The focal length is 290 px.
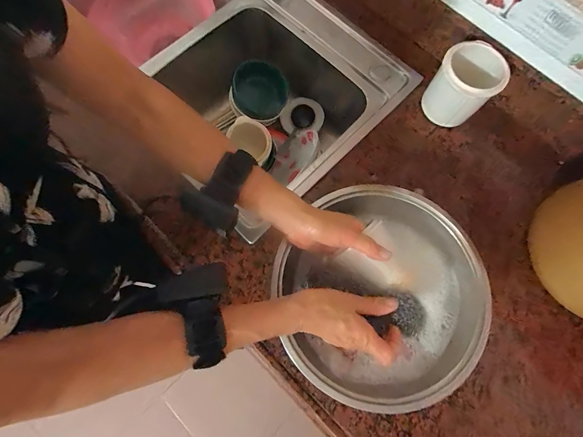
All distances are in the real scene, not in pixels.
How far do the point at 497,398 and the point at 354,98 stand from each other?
56.8 centimetres

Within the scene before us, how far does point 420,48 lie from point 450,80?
154 millimetres

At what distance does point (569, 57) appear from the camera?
0.40 meters

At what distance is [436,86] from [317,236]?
12.21 inches

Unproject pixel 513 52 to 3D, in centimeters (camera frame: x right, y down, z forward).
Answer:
(33.8, -25.3, 44.5)

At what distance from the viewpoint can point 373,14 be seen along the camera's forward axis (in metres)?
0.55

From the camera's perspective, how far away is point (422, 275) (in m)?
0.42

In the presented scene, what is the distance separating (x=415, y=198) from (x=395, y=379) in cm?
24.3

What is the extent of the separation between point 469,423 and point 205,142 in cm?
50.3

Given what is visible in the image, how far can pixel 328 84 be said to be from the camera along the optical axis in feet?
2.06

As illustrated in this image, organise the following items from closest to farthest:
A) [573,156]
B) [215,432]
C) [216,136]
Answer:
[216,136] → [573,156] → [215,432]

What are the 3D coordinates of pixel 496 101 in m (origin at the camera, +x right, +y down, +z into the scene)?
(0.353, -0.201, 0.502)

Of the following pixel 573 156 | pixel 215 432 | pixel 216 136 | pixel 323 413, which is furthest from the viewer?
pixel 215 432

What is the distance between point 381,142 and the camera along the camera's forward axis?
1.632 feet

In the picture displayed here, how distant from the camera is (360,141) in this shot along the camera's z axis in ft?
1.64

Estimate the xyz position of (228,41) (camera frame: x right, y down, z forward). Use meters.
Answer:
(-0.135, -0.378, 0.624)

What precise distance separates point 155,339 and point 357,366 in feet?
0.84

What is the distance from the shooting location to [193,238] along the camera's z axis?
1.487ft

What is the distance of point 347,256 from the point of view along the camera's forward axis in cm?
36.9

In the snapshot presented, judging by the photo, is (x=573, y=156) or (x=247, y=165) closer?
(x=247, y=165)

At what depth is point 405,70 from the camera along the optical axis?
1.726ft

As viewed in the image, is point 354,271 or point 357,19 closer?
point 354,271

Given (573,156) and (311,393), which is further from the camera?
(573,156)
